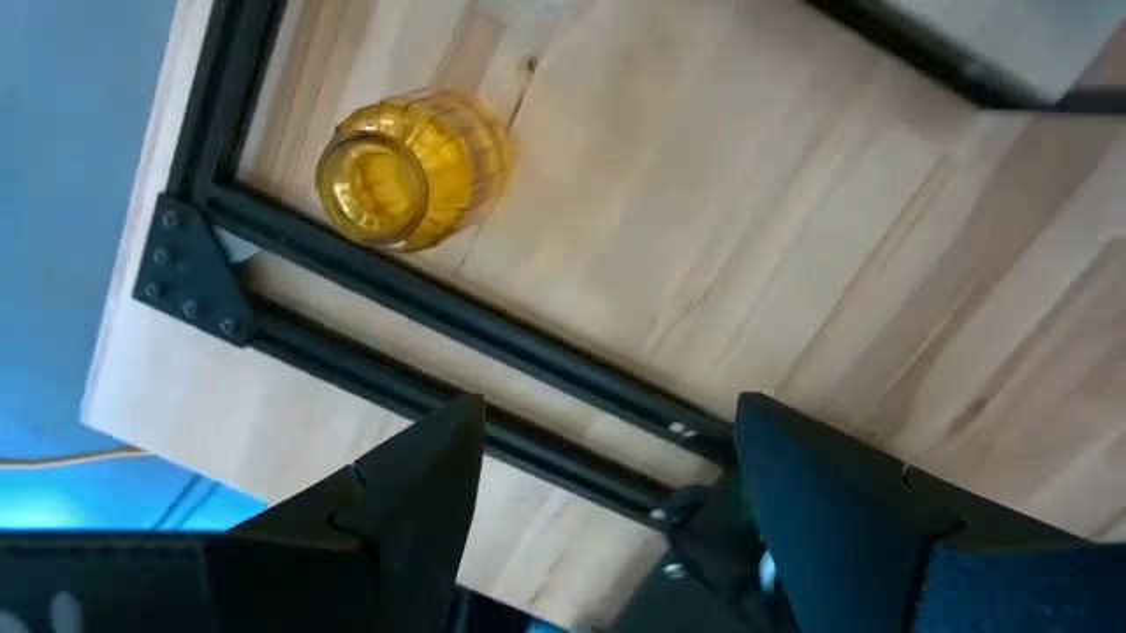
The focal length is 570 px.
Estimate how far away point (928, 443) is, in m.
0.323
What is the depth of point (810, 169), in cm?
27.4
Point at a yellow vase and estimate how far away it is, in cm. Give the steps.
Location: (416, 159)
Endpoints: (381, 103), (448, 236)
Apparent size = √((448 - 381)² + (236 - 103)²) = 149 px
Physical size ≈ 5.0 cm
Depth = focal length · physical size / apparent size = 570 · 5.0 / 149 = 19.1 cm
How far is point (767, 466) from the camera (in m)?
0.092
